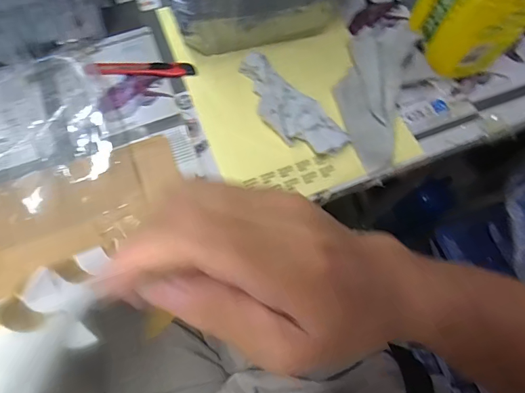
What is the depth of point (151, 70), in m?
0.453
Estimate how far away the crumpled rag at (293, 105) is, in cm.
42.4
